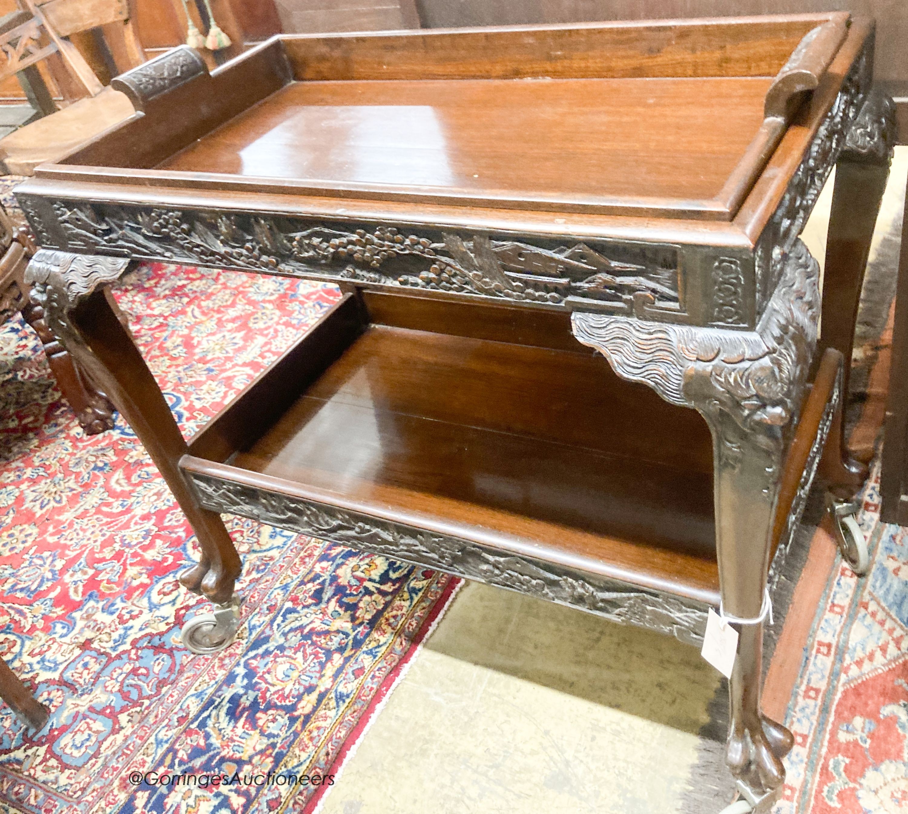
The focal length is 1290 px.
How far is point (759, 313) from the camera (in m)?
0.988
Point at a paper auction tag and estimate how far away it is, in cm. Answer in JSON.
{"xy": [719, 643], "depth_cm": 118.0}
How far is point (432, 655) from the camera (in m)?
1.508
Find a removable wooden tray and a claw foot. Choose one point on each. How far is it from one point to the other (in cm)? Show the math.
Removable wooden tray: pixel (488, 116), depth: about 126.3 cm
Claw foot: pixel (759, 760), depth: about 125.0 cm
Difference across the image: about 68.2 cm
Depth difference = 126.3 - 125.0 = 1.3 cm
Straight-line distance = sqrt(difference across the image^2 + depth difference^2) = sqrt(68.2^2 + 1.3^2) = 68.2 cm
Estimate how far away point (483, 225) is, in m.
1.034
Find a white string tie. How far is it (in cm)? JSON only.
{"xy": [756, 620], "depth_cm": 114.9}
